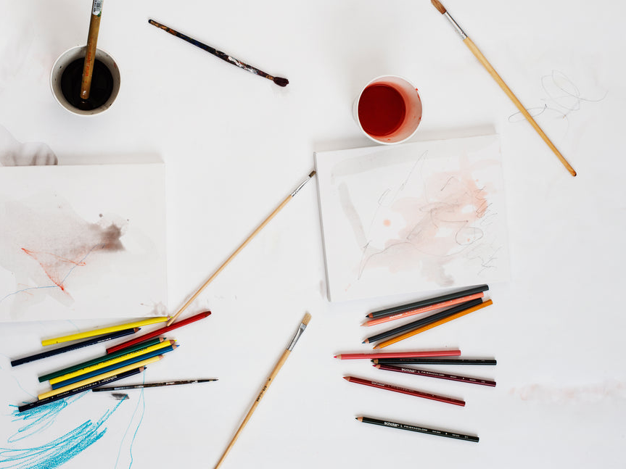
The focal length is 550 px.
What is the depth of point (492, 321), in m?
0.783
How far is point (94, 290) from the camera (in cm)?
73.0
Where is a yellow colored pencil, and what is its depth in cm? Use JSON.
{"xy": [104, 330], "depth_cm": 74.6}
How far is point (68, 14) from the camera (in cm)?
71.5
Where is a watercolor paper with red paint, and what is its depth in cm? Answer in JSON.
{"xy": [67, 241], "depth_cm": 72.3}
